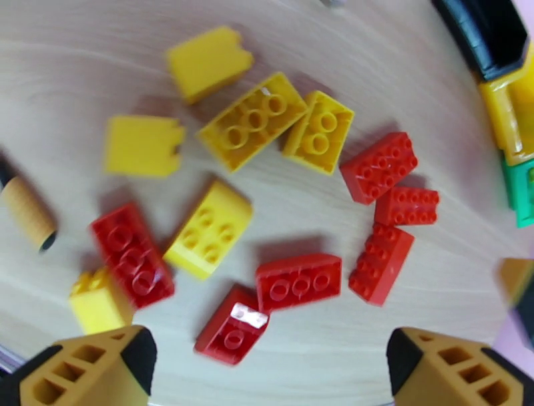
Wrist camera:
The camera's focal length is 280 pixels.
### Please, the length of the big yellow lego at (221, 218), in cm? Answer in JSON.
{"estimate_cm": 5.9}

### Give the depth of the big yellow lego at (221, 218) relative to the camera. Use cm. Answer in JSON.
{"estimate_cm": 16.8}

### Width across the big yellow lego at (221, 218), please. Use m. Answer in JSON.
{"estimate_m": 0.031}

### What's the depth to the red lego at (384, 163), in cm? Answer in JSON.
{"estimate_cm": 19.3}

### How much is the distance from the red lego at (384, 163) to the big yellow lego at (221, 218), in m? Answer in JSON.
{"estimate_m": 0.123}

